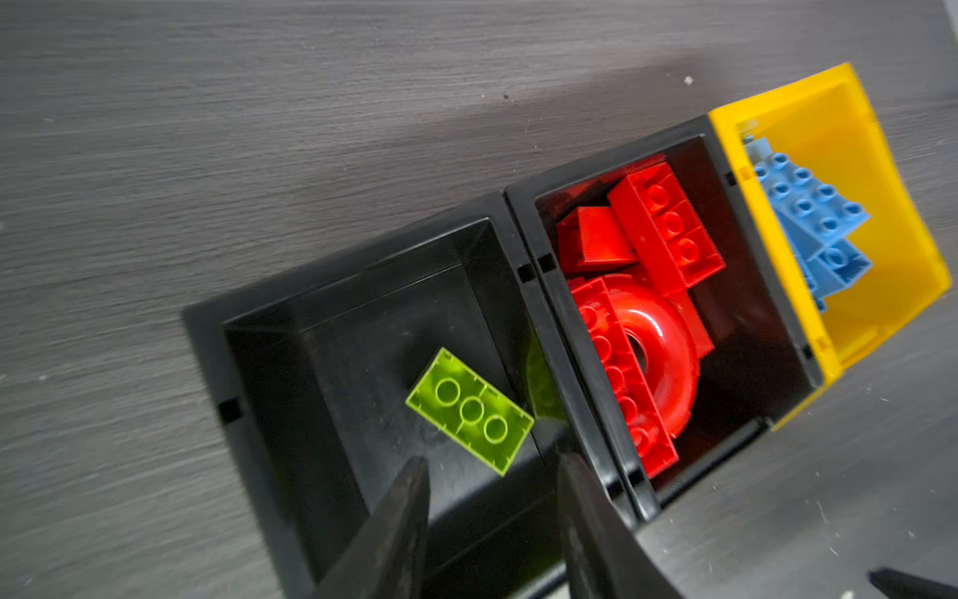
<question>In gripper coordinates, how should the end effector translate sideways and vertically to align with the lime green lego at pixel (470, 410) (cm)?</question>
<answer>left 0.9, down 4.3</answer>
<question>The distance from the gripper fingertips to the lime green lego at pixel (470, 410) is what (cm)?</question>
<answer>8.0</answer>
